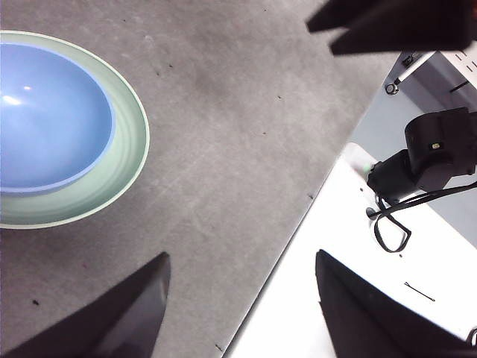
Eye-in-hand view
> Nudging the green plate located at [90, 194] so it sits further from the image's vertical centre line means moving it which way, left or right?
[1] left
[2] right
[1]
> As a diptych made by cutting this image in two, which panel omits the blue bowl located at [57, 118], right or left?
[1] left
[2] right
[2]
